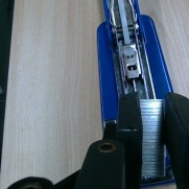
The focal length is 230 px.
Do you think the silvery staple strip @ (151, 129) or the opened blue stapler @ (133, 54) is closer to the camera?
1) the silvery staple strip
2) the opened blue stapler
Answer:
1)
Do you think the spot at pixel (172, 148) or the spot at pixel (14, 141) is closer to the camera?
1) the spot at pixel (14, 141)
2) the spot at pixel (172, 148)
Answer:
2)
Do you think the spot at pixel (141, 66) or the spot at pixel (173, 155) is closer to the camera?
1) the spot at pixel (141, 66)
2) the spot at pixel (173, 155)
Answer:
2)
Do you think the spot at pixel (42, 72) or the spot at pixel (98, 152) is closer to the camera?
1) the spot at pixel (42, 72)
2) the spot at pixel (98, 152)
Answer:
2)
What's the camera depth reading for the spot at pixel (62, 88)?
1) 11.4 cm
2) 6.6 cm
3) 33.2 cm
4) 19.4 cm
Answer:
4)
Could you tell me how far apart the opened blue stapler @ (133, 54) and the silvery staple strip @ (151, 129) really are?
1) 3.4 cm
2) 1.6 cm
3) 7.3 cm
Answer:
3)
